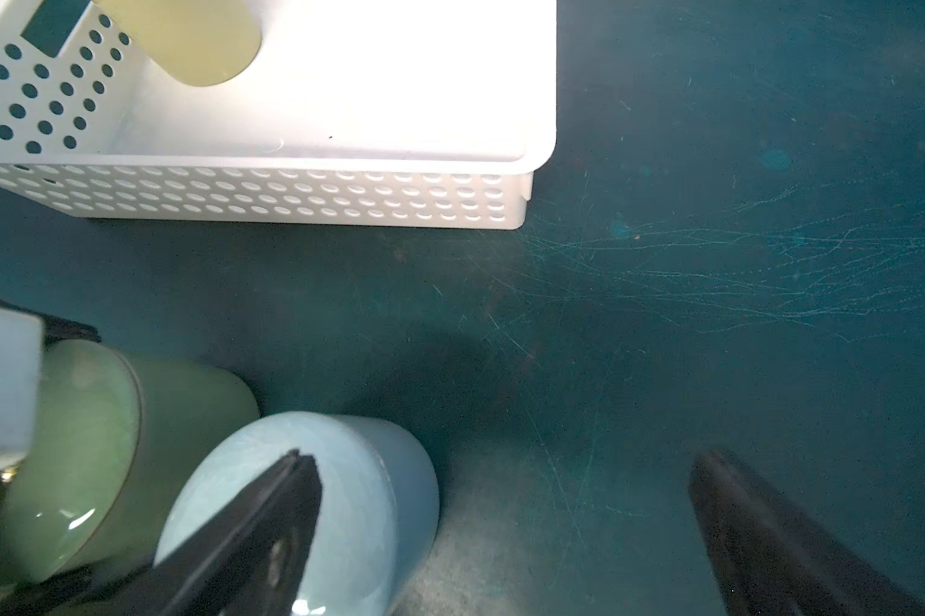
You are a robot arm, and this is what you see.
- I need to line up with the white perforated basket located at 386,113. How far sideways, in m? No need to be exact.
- 0.09 metres to the left or so.
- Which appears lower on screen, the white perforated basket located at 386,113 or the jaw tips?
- In the photo, the jaw tips appear lower than the white perforated basket located at 386,113.
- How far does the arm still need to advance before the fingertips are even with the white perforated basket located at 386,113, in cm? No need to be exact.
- Looks like 26 centimetres.
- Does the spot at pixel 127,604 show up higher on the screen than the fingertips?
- No.
